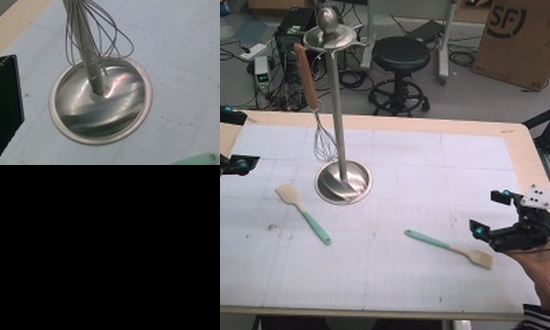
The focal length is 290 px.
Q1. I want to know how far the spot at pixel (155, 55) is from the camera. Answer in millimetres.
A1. 454 millimeters.

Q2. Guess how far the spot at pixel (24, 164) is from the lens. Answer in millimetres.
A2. 392 millimeters.

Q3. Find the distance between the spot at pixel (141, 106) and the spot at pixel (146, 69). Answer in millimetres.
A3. 66 millimeters.

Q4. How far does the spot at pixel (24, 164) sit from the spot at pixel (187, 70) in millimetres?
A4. 257 millimeters.

